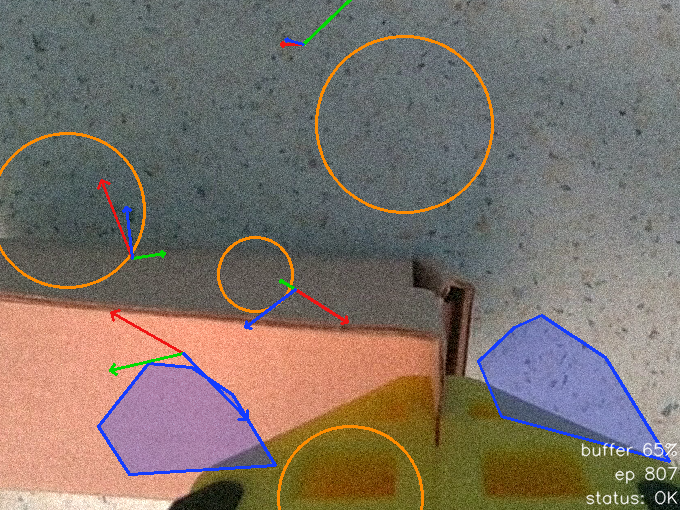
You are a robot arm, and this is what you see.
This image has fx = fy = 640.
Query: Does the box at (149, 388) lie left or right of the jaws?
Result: Left.
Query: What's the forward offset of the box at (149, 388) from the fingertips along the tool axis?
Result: About 1.1 centimeters.
